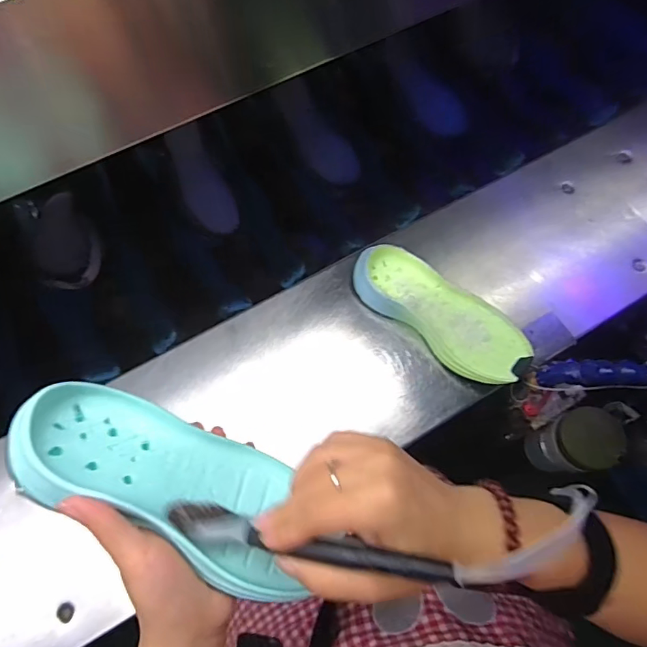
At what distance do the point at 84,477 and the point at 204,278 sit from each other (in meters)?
0.424

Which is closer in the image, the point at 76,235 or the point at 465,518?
the point at 465,518

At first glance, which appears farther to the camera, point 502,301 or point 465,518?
point 502,301

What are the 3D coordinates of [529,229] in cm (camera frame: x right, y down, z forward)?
(28.4, -13.0, 65.8)

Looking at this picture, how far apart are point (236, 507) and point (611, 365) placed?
380 mm

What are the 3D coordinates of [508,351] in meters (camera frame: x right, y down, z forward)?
(0.214, 0.033, 0.552)

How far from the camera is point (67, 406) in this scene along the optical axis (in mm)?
298

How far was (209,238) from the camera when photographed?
2.230ft

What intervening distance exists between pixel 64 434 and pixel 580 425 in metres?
0.547

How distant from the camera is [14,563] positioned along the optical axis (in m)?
0.503

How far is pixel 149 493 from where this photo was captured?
292 mm

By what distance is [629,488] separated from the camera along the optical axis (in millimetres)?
1107

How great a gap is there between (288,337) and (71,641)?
0.387 meters

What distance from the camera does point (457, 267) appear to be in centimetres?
62.9

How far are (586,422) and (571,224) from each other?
10.76 inches

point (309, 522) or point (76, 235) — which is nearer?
point (309, 522)

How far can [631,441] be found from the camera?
1.084m

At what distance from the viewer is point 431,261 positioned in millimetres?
625

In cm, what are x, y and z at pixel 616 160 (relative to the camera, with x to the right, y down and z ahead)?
(43.2, -24.0, 70.5)

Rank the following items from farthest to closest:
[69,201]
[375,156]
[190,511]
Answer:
[375,156] > [69,201] > [190,511]

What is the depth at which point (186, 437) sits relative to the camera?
326mm

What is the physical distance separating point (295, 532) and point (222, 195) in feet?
1.781

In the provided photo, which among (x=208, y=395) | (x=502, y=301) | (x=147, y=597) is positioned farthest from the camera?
(x=502, y=301)
